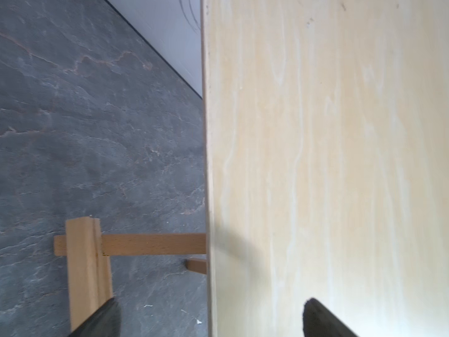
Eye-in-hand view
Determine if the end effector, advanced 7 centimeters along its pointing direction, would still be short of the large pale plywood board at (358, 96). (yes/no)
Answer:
yes
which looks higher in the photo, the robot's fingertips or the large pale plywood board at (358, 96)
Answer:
the large pale plywood board at (358, 96)
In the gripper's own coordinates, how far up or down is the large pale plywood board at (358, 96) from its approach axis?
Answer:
up 75 millimeters
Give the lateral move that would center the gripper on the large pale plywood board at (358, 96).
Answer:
right 105 millimeters
